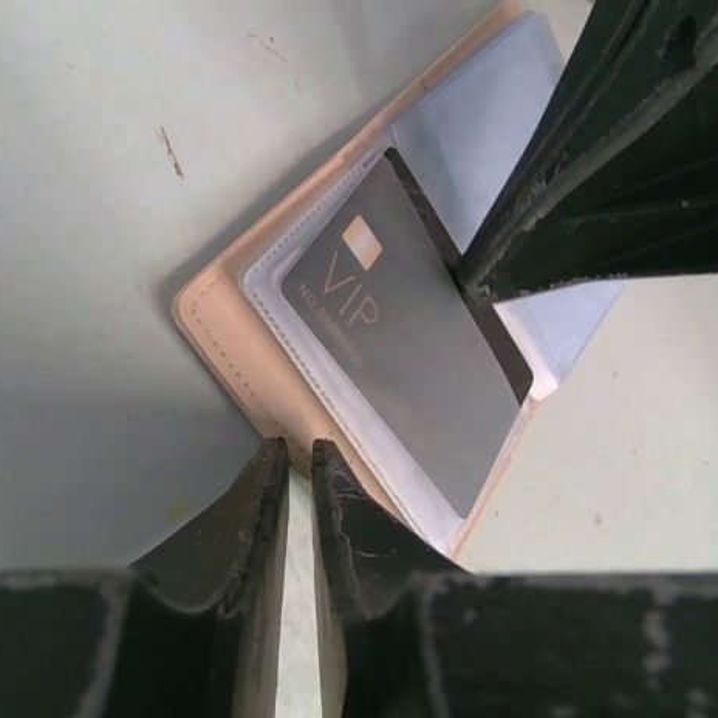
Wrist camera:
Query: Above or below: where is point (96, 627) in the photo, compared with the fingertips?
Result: Below.
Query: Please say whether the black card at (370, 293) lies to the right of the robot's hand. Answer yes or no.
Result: Yes.
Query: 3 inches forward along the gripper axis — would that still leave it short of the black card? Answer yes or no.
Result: No.
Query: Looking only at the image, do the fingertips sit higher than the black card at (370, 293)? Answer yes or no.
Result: No.
